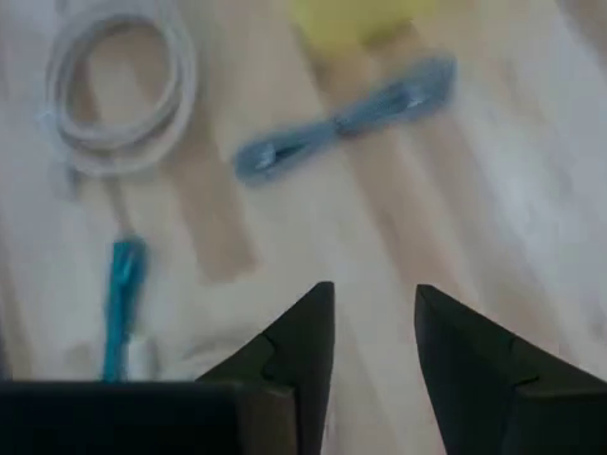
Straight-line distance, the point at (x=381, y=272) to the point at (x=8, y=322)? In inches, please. 12.1
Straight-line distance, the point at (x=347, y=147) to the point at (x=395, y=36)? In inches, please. 3.5
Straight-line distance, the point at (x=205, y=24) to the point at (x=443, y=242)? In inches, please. 10.1
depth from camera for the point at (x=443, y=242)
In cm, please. 26.6
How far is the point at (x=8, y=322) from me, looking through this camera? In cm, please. 35.3
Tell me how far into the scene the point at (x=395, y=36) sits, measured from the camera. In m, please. 0.296
